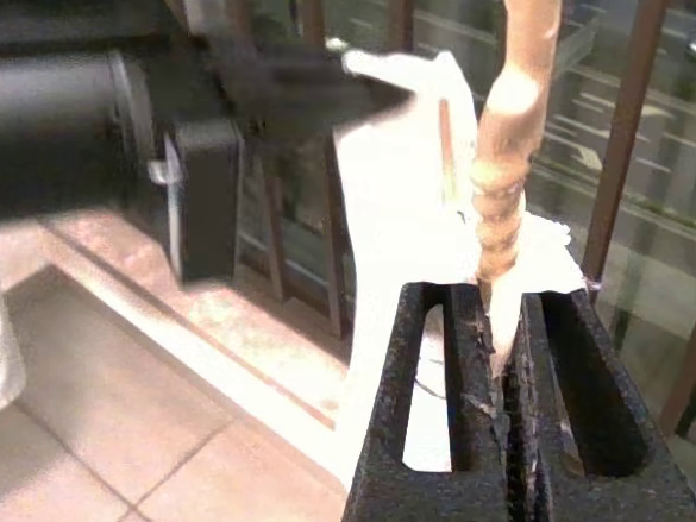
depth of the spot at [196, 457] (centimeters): 147
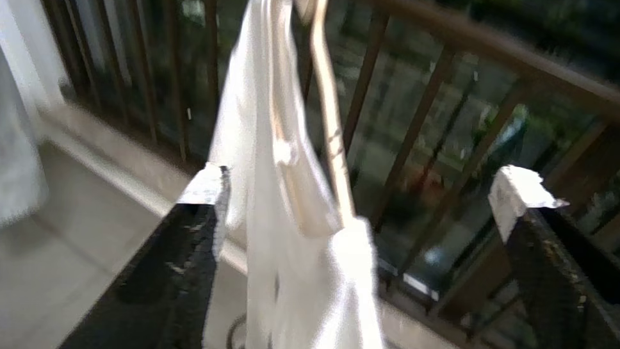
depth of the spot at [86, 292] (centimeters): 141
